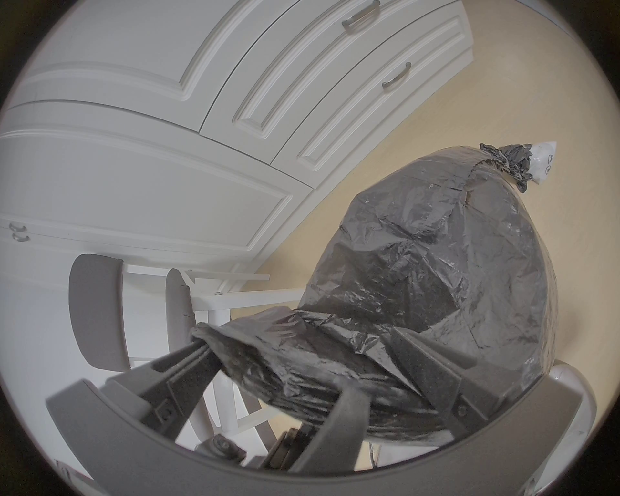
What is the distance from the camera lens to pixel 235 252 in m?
0.634

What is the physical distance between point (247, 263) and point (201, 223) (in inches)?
13.12

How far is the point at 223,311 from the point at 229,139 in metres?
0.345

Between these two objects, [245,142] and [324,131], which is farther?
[324,131]

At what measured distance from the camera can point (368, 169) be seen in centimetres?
49.1

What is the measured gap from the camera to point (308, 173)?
46.7 cm

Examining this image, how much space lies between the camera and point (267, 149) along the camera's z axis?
355 millimetres

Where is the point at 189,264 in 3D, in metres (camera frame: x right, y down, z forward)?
(-0.472, 0.063, 0.563)

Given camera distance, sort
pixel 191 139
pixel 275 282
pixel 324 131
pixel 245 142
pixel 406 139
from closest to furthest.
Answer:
pixel 191 139
pixel 245 142
pixel 324 131
pixel 406 139
pixel 275 282

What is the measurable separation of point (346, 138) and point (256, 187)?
28.7 cm

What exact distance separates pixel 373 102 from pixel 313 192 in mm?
326

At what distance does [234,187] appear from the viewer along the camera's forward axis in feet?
1.318

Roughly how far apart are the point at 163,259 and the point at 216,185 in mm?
361

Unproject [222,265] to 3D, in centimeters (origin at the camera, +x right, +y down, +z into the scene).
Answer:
(-37.4, 7.2, 66.9)

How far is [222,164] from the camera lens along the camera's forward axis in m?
0.333

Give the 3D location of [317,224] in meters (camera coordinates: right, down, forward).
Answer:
(0.029, -0.090, 0.613)

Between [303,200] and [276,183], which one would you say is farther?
[303,200]

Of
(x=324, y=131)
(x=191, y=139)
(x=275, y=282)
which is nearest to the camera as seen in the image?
(x=191, y=139)

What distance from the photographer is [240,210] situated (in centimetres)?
47.6

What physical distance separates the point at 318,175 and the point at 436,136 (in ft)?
1.234

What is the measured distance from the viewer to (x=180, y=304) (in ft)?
0.672

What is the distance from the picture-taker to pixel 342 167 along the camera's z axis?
1.637ft

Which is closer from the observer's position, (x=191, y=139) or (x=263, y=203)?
(x=191, y=139)
